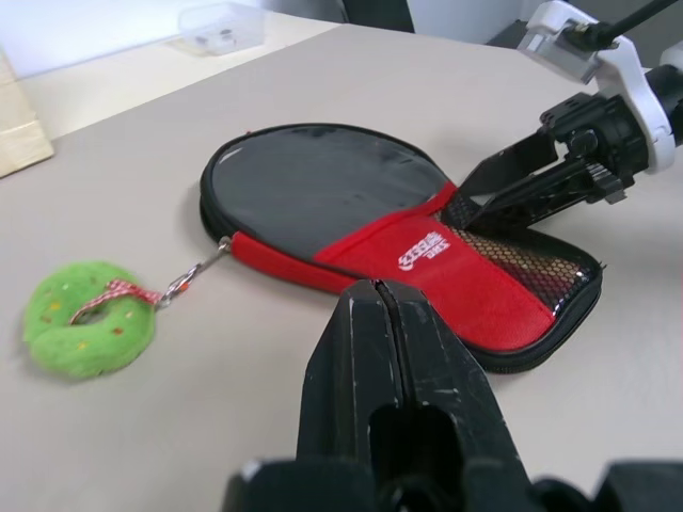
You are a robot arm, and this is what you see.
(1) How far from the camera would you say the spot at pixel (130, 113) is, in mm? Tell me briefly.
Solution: The spot at pixel (130, 113) lies at roughly 461 mm from the camera.
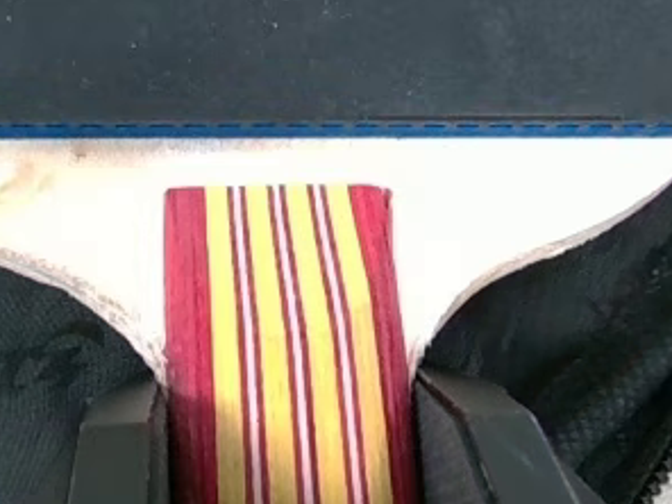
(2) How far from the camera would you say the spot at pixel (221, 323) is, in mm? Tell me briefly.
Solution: The spot at pixel (221, 323) lies at roughly 89 mm from the camera.
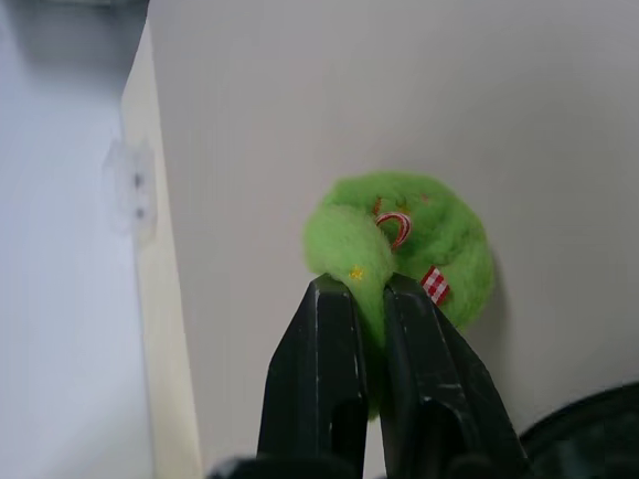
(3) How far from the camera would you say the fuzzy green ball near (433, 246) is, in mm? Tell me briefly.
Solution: The fuzzy green ball near (433, 246) lies at roughly 106 mm from the camera.
